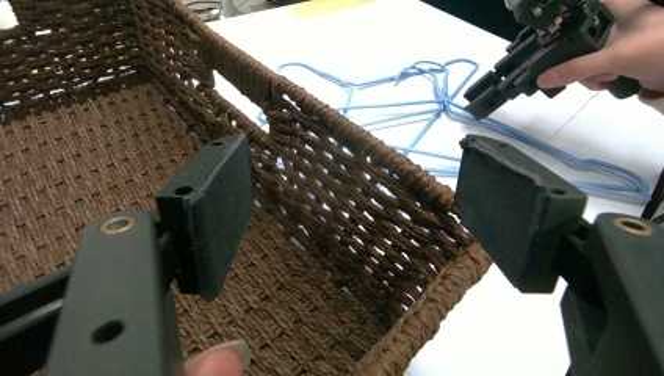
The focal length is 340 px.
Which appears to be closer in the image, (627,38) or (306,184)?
(306,184)

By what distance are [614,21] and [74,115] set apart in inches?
19.33

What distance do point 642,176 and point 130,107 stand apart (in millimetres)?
544

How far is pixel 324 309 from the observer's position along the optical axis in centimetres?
22.2

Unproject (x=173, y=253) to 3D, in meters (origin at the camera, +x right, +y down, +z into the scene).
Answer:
(-0.036, 0.015, 0.077)

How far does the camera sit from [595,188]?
0.345m

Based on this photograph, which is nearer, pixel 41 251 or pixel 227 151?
pixel 227 151

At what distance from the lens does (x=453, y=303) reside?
0.110 meters

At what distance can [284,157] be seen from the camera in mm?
224

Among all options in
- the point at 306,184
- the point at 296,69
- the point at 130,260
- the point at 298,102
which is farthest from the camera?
the point at 296,69

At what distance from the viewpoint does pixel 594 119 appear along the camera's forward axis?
0.435 metres

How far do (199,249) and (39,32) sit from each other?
0.340m

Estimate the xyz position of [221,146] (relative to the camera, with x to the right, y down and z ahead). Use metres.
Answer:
(-0.032, -0.012, 0.099)

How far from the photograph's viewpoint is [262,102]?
0.717ft

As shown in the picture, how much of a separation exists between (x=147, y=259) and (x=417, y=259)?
0.135m

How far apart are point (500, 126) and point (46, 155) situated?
0.450 m

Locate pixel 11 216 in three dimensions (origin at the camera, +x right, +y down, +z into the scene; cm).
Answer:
(-22.5, 2.0, 23.7)

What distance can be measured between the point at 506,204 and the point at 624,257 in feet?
0.094

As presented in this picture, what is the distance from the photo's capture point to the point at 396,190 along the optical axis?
0.164 metres

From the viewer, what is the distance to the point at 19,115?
0.995 feet

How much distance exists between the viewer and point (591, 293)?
0.226ft

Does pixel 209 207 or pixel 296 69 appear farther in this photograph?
pixel 296 69

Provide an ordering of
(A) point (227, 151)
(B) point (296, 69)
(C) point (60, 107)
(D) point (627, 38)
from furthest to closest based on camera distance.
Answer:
(B) point (296, 69), (C) point (60, 107), (D) point (627, 38), (A) point (227, 151)
